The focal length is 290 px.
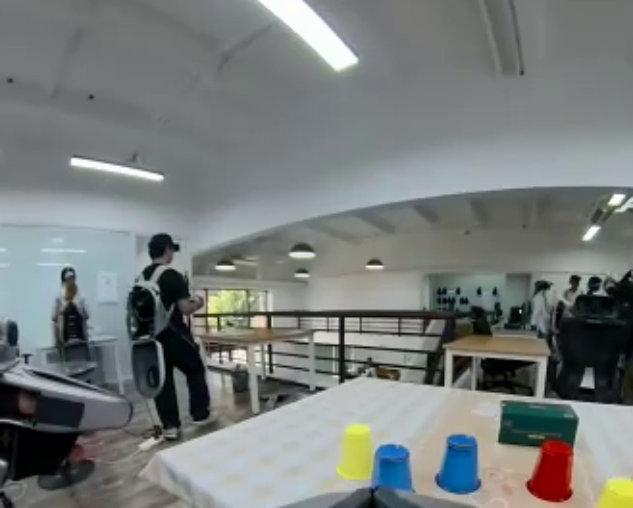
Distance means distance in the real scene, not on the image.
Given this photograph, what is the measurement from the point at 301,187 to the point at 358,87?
130.7 cm

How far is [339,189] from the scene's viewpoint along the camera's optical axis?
10.791ft

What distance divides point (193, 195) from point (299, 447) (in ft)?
17.170

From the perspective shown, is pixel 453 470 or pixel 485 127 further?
pixel 485 127

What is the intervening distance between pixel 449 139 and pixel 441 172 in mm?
335

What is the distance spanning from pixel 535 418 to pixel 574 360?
5.834 ft

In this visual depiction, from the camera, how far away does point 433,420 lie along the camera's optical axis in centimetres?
55.4

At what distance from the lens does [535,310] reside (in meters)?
3.066

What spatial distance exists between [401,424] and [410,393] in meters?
0.242

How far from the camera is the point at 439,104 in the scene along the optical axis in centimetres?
271.2

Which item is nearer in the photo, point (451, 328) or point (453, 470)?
point (453, 470)

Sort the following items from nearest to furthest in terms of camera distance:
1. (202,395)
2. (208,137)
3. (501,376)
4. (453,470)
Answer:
1. (453,470)
2. (202,395)
3. (501,376)
4. (208,137)

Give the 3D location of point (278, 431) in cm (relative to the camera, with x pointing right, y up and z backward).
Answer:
(-9.7, -36.9, -54.7)

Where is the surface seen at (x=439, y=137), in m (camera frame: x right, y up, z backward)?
(1.094, 1.153, -2.658)

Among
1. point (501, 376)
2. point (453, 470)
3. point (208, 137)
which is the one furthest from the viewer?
point (208, 137)

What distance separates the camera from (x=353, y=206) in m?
3.137

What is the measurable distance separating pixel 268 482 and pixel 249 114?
418.7cm

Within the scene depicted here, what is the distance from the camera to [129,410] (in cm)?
20.5

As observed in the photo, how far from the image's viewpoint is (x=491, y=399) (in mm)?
649

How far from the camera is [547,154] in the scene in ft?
6.597

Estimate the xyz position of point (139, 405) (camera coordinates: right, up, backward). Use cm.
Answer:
(-203.4, -148.6, -277.1)

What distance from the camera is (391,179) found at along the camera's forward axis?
114.10 inches

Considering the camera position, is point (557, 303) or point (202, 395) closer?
point (202, 395)
